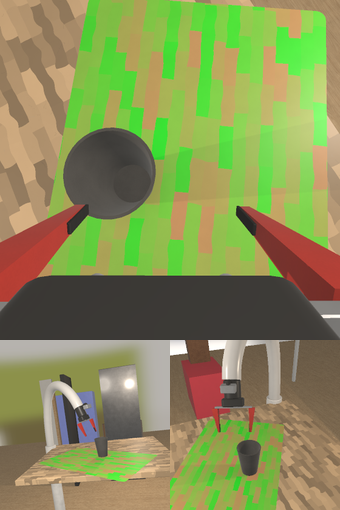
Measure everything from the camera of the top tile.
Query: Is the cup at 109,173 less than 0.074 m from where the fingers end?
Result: No
